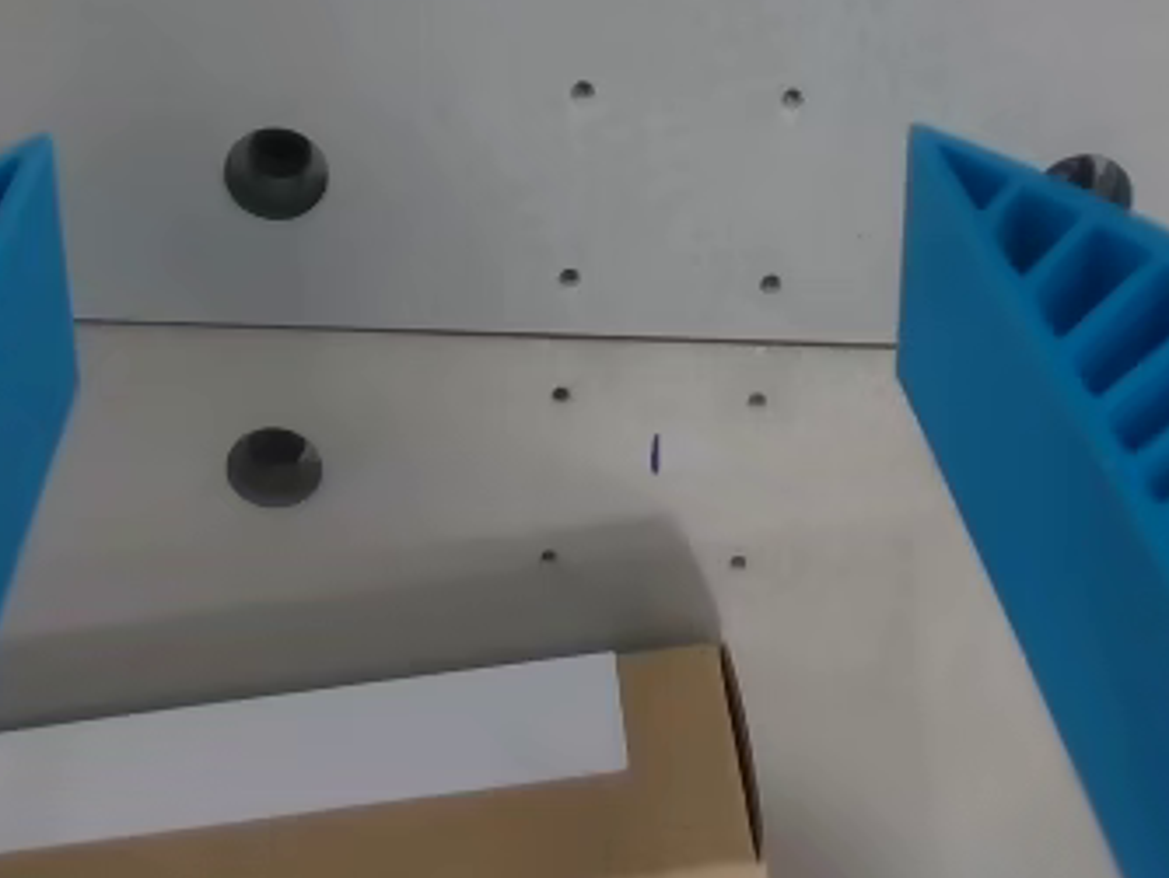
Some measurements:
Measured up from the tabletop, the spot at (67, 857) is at 4 centimeters.
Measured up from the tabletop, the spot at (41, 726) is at 0 centimeters.
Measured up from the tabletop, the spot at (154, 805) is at 3 centimeters.
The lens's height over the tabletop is 33 centimeters.
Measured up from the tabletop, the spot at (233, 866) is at 5 centimeters.
